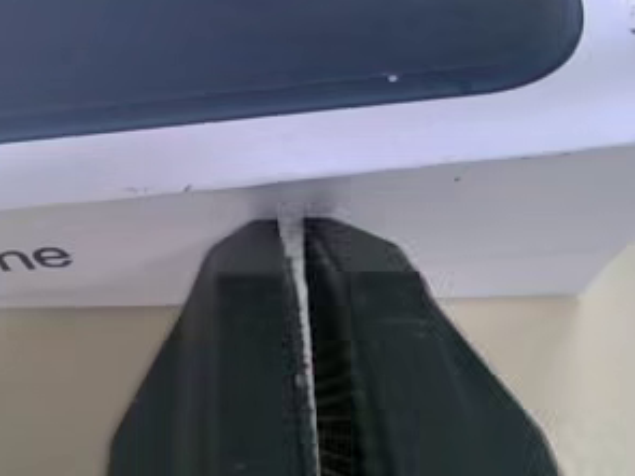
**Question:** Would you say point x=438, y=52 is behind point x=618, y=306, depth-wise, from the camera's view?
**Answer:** no

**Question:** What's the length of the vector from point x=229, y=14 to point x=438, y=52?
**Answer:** ~0.025 m

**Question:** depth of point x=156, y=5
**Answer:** ~0.101 m

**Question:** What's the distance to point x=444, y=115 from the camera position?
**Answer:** ~0.093 m

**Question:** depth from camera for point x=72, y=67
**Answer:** ~0.097 m

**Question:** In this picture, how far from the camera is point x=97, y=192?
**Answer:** ~0.091 m

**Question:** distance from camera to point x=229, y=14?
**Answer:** ~0.100 m

